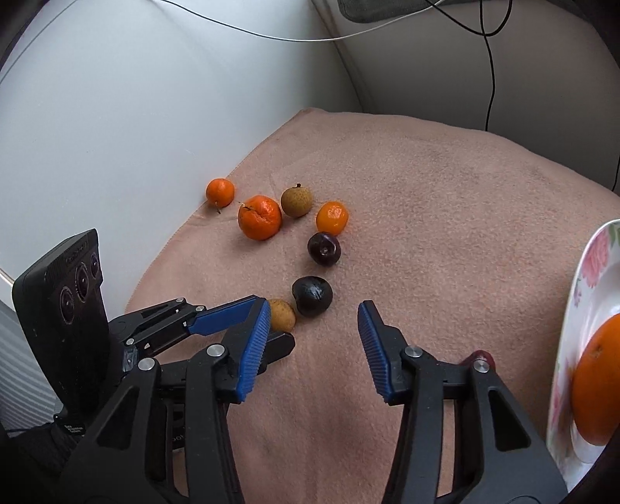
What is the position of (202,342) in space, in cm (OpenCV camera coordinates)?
(-9.8, 8.7, 18.5)

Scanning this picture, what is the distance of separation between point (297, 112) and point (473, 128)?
11.38 inches

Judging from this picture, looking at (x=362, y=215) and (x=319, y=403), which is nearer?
(x=319, y=403)

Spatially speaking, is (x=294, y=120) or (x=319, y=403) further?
(x=294, y=120)

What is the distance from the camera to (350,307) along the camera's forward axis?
0.152 meters

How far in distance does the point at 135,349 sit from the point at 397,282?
185 mm

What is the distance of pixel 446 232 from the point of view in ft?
0.480

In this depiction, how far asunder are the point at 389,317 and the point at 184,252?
0.248 metres

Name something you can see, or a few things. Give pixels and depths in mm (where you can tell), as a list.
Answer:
- flowered plate (589, 271)
- small red fruit (477, 356): 89 mm

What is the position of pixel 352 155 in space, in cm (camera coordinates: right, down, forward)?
(4.3, -9.3, 23.4)

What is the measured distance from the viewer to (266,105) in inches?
12.04

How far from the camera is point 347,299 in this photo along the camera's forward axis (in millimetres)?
157

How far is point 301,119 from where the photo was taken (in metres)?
0.327

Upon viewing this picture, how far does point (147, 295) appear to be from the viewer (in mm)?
252

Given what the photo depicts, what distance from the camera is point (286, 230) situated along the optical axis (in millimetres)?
218

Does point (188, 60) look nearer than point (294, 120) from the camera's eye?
Yes

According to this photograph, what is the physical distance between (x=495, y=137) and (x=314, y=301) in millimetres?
226

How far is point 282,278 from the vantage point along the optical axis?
188mm
